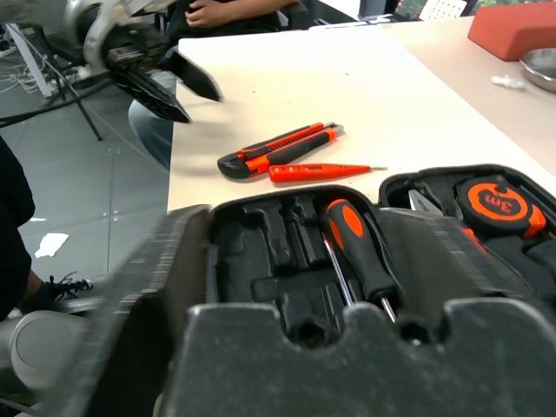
[request] How much jaw opening does the tape measure at 499,201 require?
[reply] 6.2 centimetres
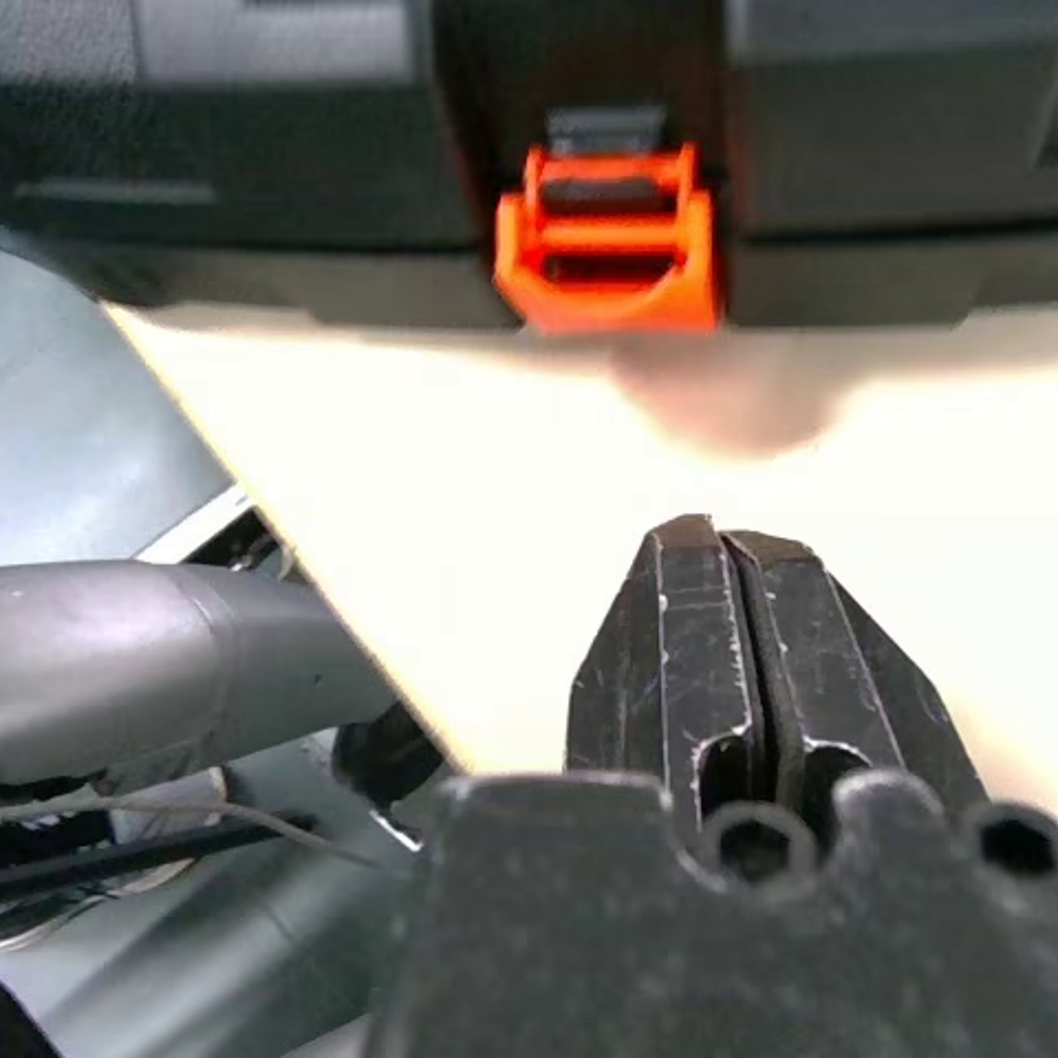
[request] How much jaw opening does the latch at 609,232 require?
[reply] 2.9 centimetres
